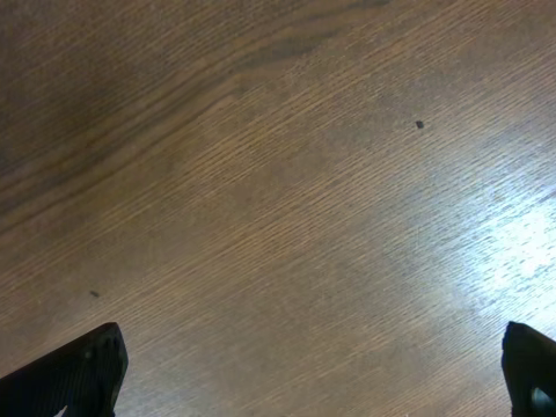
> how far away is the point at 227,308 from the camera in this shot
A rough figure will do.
240 millimetres.
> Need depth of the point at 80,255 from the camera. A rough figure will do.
235 millimetres.
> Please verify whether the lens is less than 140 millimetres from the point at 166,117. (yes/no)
No.
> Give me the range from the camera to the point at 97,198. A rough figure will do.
228 millimetres.
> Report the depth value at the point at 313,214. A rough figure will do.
228 millimetres.
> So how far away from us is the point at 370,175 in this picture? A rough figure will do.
223 millimetres.
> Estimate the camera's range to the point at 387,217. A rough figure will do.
228 millimetres.
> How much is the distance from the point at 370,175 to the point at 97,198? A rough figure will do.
162 millimetres.
